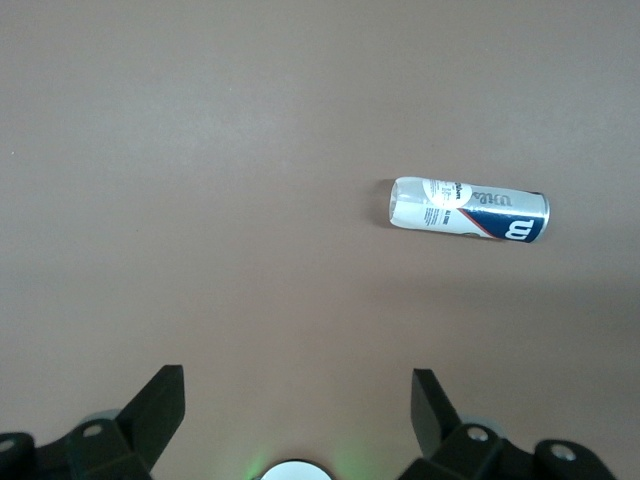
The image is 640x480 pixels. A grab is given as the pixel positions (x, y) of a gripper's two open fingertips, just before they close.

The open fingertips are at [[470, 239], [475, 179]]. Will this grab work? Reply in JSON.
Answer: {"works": true}

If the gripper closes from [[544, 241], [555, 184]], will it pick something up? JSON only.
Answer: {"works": false, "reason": "slips"}

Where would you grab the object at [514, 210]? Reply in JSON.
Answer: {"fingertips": [[460, 238], [470, 177]]}

